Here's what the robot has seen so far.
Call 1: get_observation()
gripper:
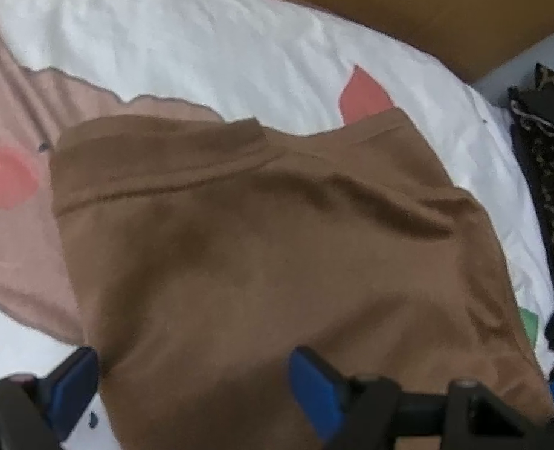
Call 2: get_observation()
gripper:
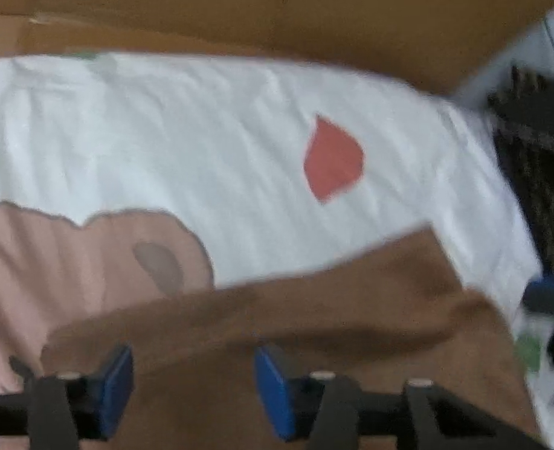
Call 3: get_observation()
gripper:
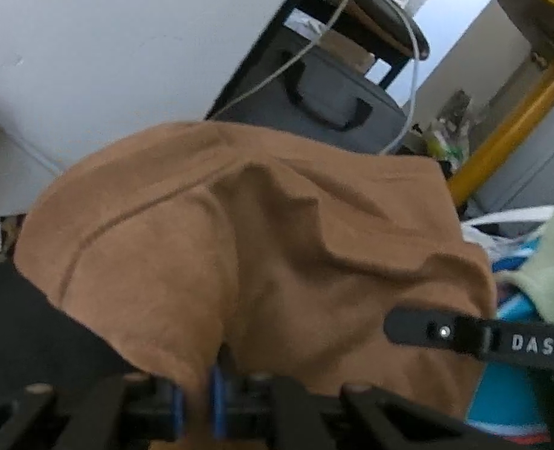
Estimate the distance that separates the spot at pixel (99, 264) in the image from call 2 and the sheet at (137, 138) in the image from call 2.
9.7 cm.
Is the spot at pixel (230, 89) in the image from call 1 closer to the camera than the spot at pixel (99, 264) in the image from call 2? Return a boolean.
False
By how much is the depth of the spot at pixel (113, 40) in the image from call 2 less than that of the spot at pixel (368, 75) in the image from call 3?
43.7 cm.
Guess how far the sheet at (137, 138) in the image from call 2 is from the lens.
28.3 cm.
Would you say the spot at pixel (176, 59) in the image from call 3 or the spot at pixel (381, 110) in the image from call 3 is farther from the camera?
The spot at pixel (381, 110) in the image from call 3.
